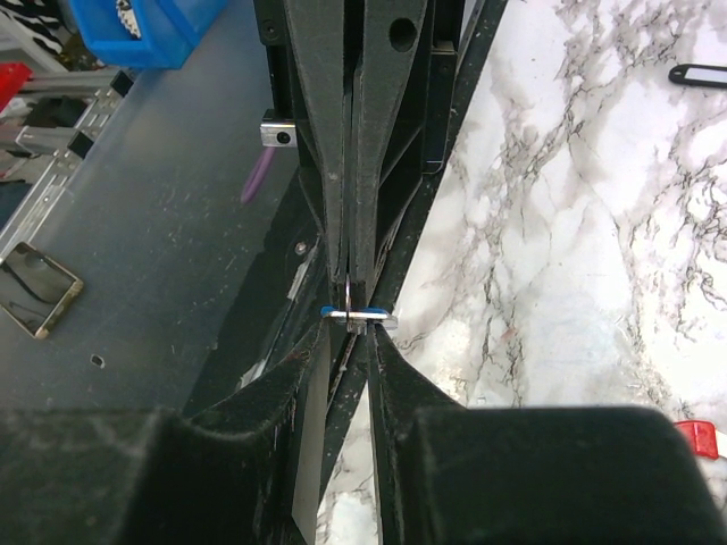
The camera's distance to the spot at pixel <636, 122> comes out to 352 mm.
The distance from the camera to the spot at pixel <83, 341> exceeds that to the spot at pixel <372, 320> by 335 mm.
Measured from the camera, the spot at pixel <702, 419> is 257 mm away.
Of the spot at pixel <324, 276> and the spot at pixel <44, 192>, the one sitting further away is the spot at pixel <44, 192>.
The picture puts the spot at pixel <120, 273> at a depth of 500 mm.
